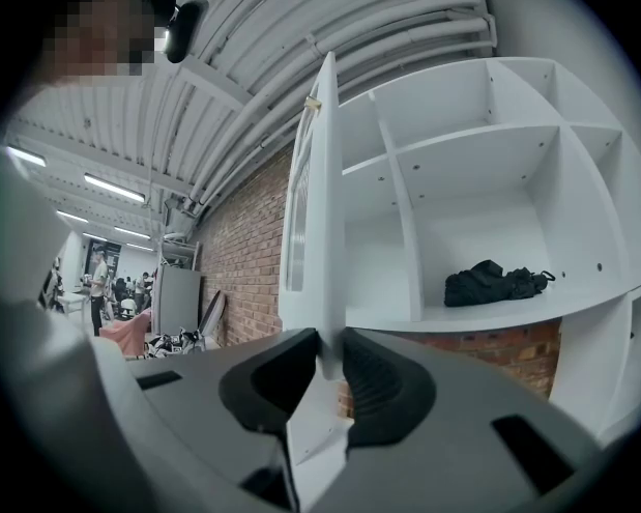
[request] depth of the spot at (x=374, y=189)
(in centimetres) Format: JSON
[reply] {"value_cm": 37.7}
[request] depth of the spot at (x=275, y=151)
(in centimetres) Format: JSON
[reply] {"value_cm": 130.9}
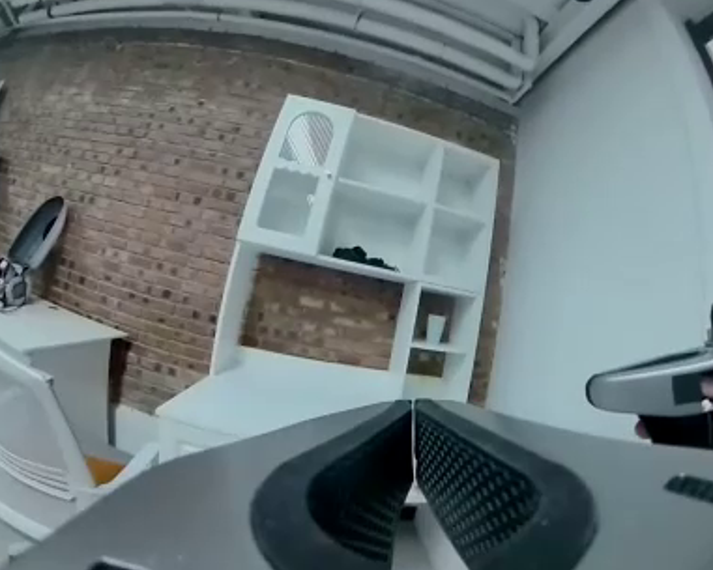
[request] depth of the spot at (x=420, y=217)
(in centimetres) Format: JSON
[reply] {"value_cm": 121.9}
[request] depth of the spot at (x=343, y=208)
(in centimetres) Format: JSON
[reply] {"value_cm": 131.9}
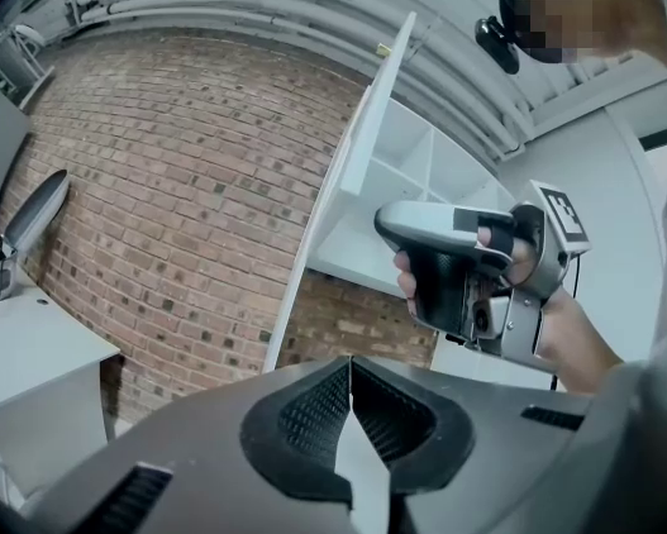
[request] depth of the spot at (x=329, y=153)
(in centimetres) Format: JSON
[reply] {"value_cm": 80.1}
[request] depth of the spot at (x=243, y=348)
(in centimetres) Format: JSON
[reply] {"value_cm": 65.2}
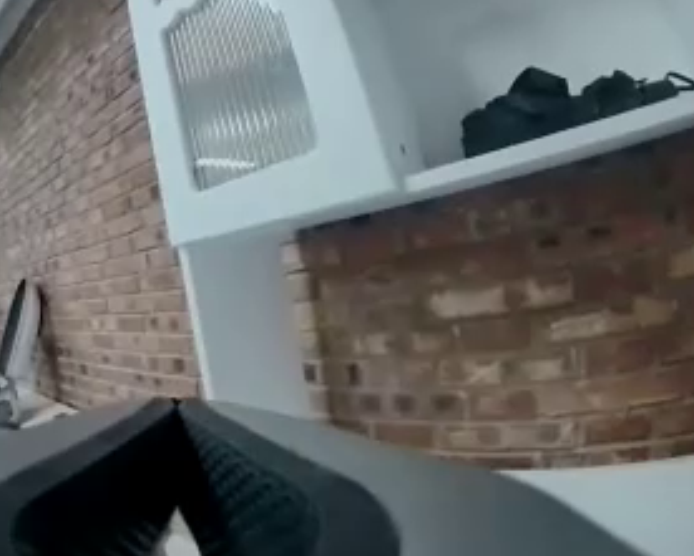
[request] depth of the spot at (x=406, y=147)
(in centimetres) Format: JSON
[reply] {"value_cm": 43.2}
[request] depth of the spot at (x=204, y=255)
(in centimetres) Format: JSON
[reply] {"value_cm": 51.2}
